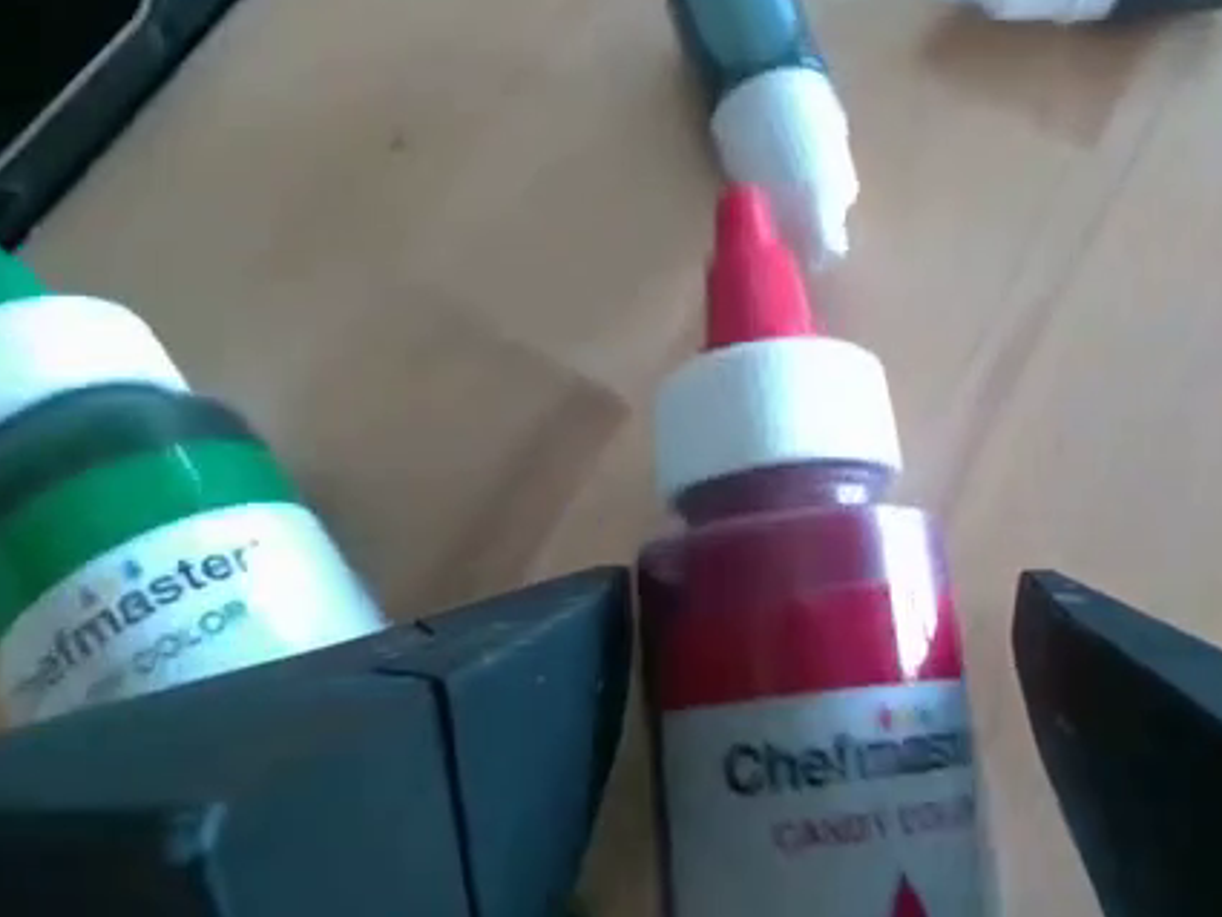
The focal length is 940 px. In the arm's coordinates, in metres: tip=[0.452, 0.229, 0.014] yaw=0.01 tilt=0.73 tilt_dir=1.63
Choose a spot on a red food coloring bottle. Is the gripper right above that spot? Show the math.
Red food coloring bottle: at (800, 590)
Spot straight below the gripper: (837, 605)
Error right in the image ~ -0.004 m
Error up in the image ~ -0.002 m
Image right, in the arm's axes = (cos(yaw), sin(yaw)) = (cos(0.01), sin(0.01)) = (1.000, 0.010)
Image up, in the arm's axes = (-sin(yaw), cos(yaw)) = (-0.010, 1.000)
Move = error right * image right + error up * image up = -0.004 * (1.000, 0.010) + (-0.002) * (-0.010, 1.000) = (-0.004, -0.002) m
Target = tip + move = (0.452, 0.229) + (-0.004, -0.002) = (0.448, 0.227) m
Distance to move = sqrt((-0.004)**2 + (-0.002)**2) = 0.004 m
Lined up (within 0.02 m)? 0.004 < 0.02, so yes
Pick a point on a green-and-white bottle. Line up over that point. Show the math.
Green-and-white bottle: at (84, 504)
Spot straight below the gripper: (837, 605)
Error right in the image ~ -0.076 m
Error up in the image ~ 0.007 m
Image right, in the arm's axes = (cos(yaw), sin(yaw)) = (cos(0.01), sin(0.01)) = (1.000, 0.010)
Image up, in the arm's axes = (-sin(yaw), cos(yaw)) = (-0.010, 1.000)
Move = error right * image right + error up * image up = -0.076 * (1.000, 0.010) + 0.007 * (-0.010, 1.000) = (-0.076, 0.006) m
Target = tip + move = (0.452, 0.229) + (-0.076, 0.006) = (0.376, 0.235) m
Distance to move = sqrt((-0.076)**2 + 0.006**2) = 0.076 m
Lined up before the move (within 0.02 m)? 0.076 >= 0.02, so no
